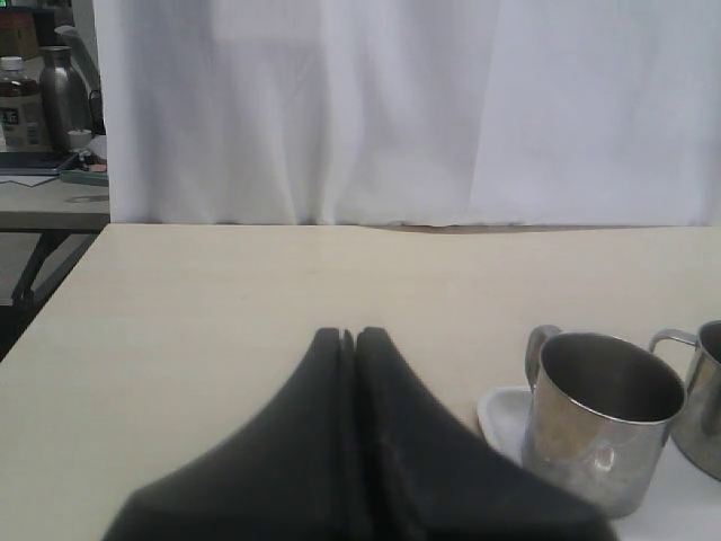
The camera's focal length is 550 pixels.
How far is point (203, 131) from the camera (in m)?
0.64
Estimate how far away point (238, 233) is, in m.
0.67
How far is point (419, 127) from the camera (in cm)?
64.2
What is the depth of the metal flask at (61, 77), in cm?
93.6
